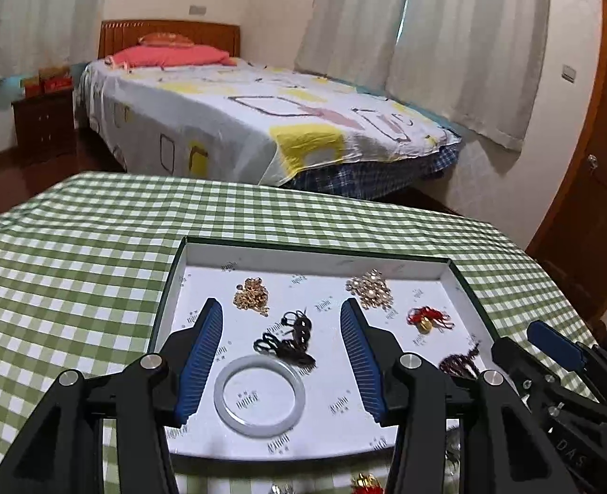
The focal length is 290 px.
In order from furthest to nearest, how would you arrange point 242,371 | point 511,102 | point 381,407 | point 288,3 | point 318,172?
point 288,3 > point 511,102 > point 318,172 > point 242,371 > point 381,407

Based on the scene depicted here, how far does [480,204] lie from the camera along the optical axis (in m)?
1.559

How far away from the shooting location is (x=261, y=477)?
0.501ft

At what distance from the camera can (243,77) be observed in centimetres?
122.5

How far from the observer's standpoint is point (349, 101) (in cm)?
116.0

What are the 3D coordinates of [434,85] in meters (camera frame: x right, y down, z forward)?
(0.790, -0.927, 1.395)

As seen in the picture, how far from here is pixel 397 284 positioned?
0.346m

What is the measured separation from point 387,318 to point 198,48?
2.266m

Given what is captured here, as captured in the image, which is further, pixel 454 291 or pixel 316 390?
pixel 454 291

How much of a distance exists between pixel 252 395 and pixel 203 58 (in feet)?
7.129

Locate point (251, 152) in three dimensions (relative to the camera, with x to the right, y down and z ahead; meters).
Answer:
(-0.099, -0.183, 0.536)

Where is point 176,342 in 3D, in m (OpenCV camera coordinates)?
(-0.041, 0.032, 0.086)

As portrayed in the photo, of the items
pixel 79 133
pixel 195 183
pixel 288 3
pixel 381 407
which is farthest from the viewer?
pixel 288 3

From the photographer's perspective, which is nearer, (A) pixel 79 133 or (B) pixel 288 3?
(A) pixel 79 133

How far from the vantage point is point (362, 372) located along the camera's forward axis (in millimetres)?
90

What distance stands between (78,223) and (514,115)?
1.828m

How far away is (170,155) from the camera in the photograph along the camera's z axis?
2.429 ft

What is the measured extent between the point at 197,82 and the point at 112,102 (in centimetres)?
50.5

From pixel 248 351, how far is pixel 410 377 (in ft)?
0.614

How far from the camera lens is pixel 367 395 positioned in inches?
3.24

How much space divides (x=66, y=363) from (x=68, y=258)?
0.142 meters

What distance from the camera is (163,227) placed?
35.4 cm

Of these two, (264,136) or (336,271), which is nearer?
(336,271)
